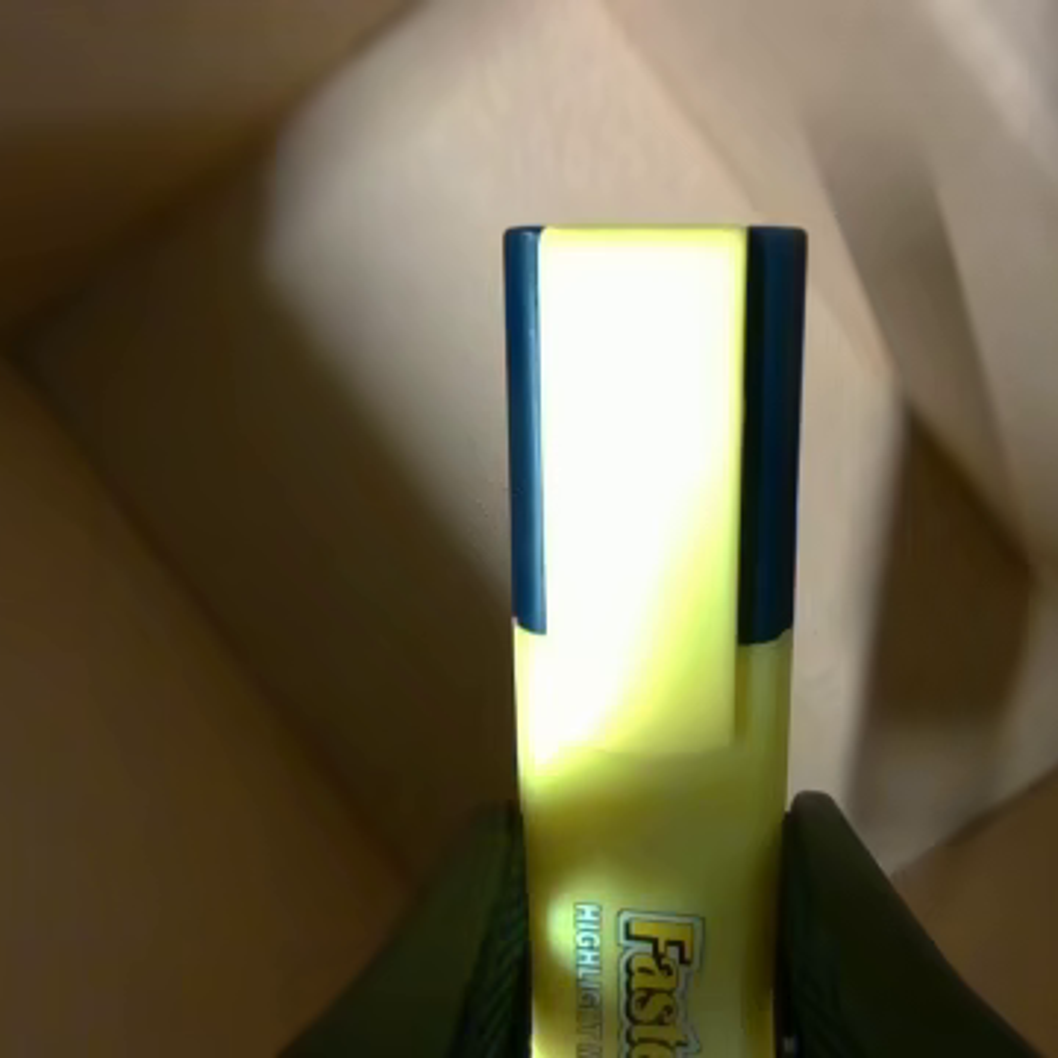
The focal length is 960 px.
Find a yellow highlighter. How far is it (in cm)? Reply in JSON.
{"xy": [656, 310], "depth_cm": 6.6}
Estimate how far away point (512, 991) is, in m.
0.079
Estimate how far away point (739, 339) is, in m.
0.066
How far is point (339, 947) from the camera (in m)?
0.160
